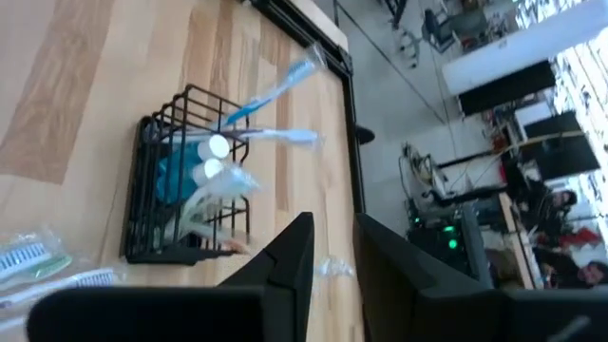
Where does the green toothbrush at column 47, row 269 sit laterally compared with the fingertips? I'd say 219 mm left.
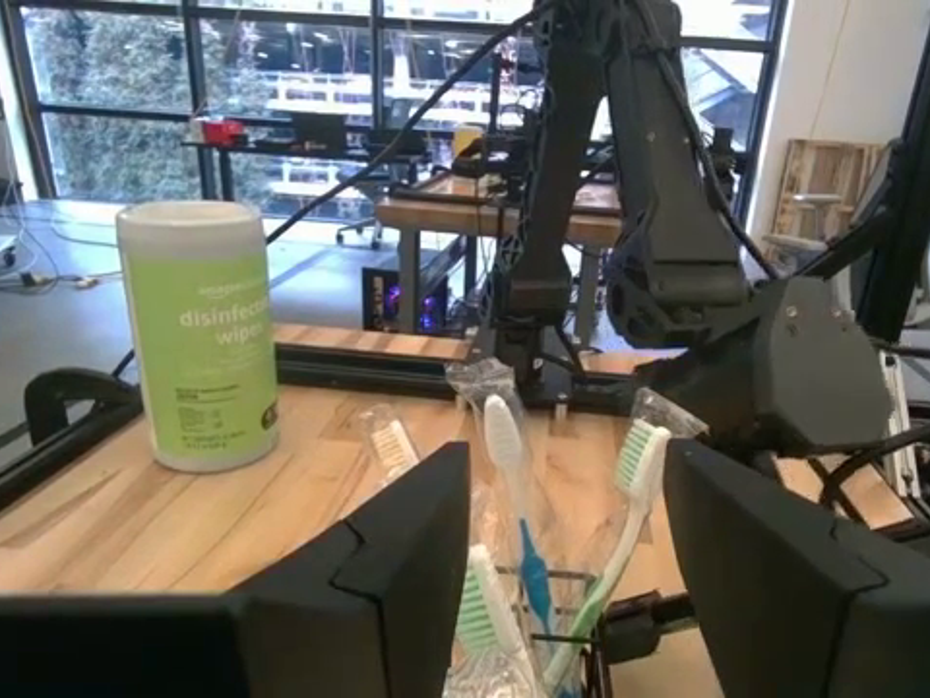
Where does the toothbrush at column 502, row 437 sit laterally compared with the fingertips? I'd say 17 mm left.
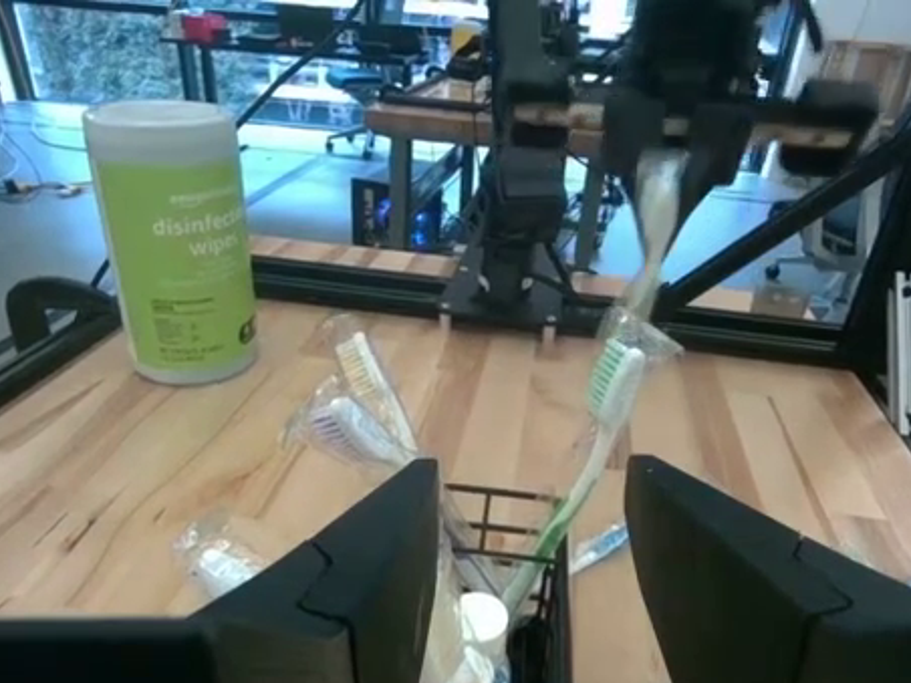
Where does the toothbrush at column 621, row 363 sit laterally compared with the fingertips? I'd say 39 mm right.
